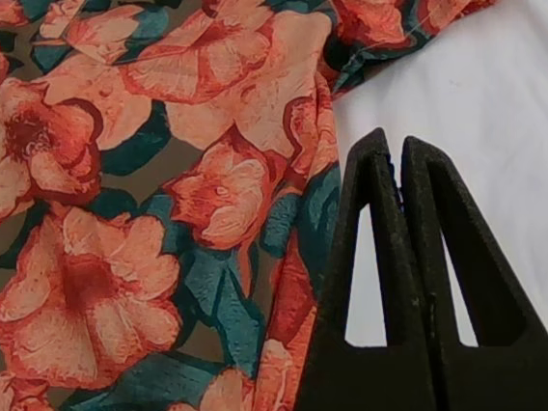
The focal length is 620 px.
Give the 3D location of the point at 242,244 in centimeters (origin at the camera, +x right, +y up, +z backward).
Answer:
(-1.5, -2.0, -32.6)

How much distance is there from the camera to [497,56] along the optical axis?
0.37 metres

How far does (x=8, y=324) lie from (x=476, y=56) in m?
0.30

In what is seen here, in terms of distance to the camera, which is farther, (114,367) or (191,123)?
(191,123)

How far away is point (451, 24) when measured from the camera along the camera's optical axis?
1.273ft

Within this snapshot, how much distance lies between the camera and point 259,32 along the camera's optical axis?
15.08 inches

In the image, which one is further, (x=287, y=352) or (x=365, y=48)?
(x=365, y=48)

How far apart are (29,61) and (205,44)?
4.55 inches

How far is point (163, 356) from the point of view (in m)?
0.30

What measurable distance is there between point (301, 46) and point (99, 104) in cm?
12.9

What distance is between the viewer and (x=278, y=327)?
0.29m

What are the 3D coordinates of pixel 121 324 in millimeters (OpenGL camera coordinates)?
(-72, -57, -310)

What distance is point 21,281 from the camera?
1.113ft

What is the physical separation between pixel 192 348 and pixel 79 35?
233 mm

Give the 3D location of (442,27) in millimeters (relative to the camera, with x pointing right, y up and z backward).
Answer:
(108, 114, -380)

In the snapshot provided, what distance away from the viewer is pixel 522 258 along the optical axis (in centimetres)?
30.3

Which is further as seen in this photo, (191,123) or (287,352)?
(191,123)

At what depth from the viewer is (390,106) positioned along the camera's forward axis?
0.37m

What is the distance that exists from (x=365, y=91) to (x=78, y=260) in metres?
0.19

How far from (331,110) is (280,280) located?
0.342ft

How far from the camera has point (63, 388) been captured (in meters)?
0.31
